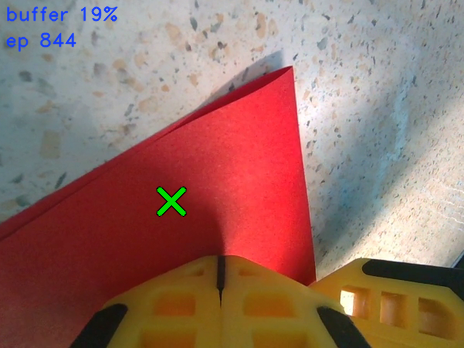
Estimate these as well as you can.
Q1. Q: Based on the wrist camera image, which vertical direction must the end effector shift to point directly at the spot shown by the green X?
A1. up

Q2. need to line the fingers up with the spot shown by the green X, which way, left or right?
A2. left

